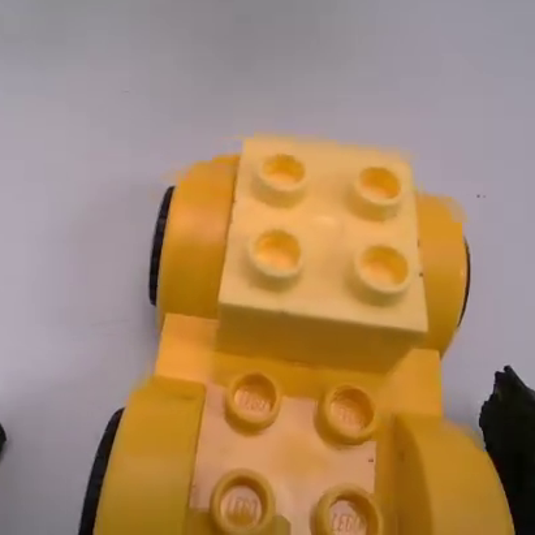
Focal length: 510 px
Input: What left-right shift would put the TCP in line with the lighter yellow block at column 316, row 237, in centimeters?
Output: Right by 1.5 centimeters
